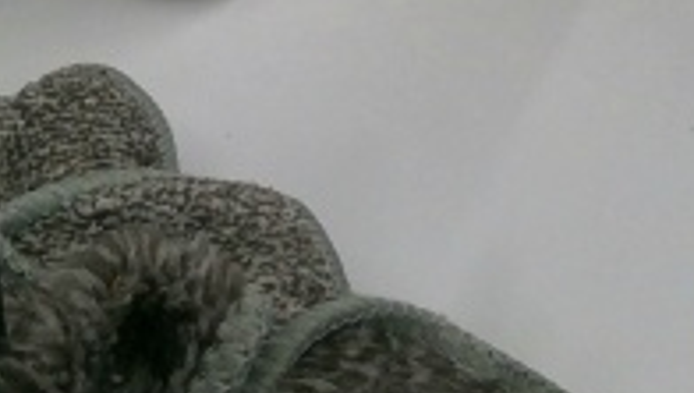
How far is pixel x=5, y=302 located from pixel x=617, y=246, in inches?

Roughly 6.3 in in a straight line.

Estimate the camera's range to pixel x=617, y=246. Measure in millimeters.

Approximately 206 mm.

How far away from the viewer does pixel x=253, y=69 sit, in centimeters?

It's roughly 22.3 cm from the lens.

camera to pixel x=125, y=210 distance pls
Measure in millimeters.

About 133 mm.

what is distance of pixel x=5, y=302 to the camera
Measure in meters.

About 0.093 m from the camera.

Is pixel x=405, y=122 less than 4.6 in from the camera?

no

